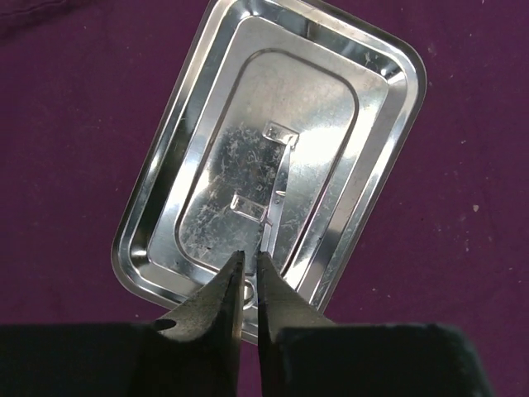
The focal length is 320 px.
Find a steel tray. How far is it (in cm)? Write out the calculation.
Pixel: (293, 107)
Endpoints: (161, 120), (371, 207)
Size in the image = √((371 − 161)² + (207 − 120)²) = 227 px
True size ≈ 16.9 cm
Depth = focal length × true size / size in the image = 320 × 16.9 / 227 = 23.8 cm
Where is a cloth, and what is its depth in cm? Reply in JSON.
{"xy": [88, 68], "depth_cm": 23.1}
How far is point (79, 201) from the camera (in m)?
0.243
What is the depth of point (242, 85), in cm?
23.4
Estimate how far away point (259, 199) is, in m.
0.244
